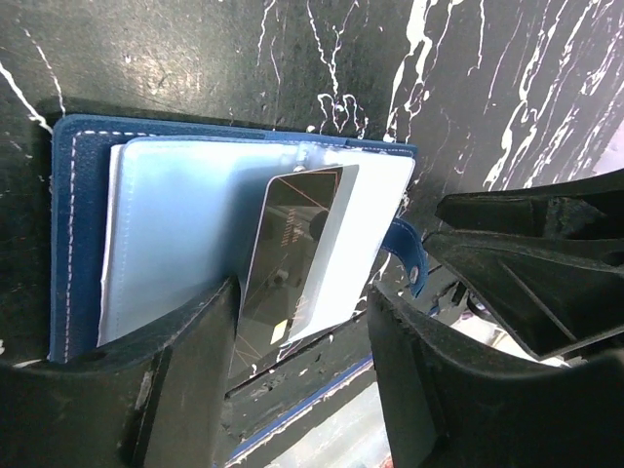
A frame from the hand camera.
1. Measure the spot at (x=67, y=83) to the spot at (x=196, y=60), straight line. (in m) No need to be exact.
About 0.03 metres, straight-line.
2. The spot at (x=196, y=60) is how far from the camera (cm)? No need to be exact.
It's 10 centimetres away.
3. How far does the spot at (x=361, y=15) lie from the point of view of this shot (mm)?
About 130 millimetres.
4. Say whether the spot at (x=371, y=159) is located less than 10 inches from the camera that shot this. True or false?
True.
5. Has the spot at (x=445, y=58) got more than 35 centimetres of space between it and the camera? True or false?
False.
